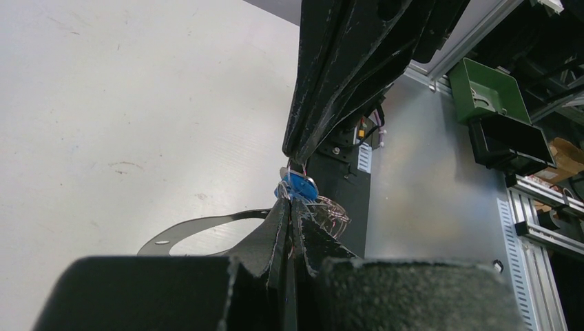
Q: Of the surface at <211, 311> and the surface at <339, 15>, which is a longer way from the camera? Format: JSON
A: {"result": "surface at <339, 15>"}
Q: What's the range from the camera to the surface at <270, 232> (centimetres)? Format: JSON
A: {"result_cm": 9.8}
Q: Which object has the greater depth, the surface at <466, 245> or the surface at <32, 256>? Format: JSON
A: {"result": "surface at <466, 245>"}
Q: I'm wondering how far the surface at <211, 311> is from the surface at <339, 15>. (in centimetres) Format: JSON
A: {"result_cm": 11.2}
